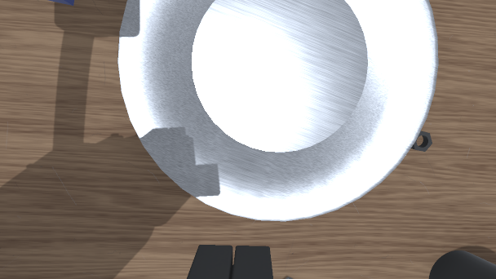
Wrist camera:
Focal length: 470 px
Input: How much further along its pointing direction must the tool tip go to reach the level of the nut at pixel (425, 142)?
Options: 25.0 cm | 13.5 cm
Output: 25.0 cm
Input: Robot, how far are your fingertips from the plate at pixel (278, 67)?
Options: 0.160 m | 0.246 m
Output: 0.246 m
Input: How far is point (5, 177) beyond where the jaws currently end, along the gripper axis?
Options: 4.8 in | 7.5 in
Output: 7.5 in
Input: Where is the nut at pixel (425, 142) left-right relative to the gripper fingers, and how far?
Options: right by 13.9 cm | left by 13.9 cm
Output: right by 13.9 cm
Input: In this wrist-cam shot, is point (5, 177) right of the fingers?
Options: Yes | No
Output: No
